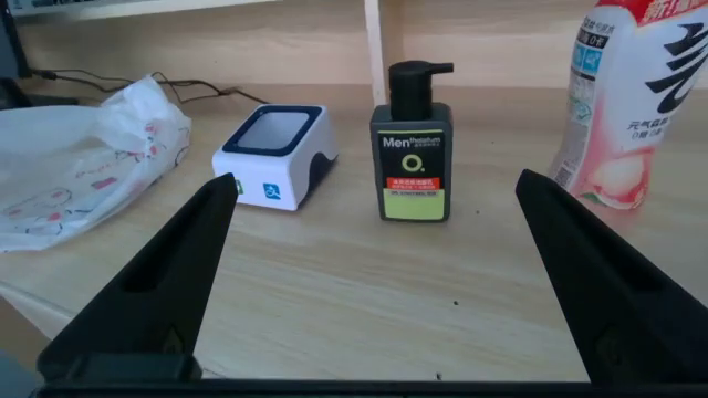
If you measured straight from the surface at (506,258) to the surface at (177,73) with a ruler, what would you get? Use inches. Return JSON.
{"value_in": 30}

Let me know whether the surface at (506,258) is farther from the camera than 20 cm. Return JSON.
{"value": true}

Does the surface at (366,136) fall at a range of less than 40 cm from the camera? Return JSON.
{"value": false}

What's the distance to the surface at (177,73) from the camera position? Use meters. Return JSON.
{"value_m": 0.77}

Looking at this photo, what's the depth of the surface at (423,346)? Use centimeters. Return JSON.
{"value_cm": 24}

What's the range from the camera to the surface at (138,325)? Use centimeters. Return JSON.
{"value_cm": 7}

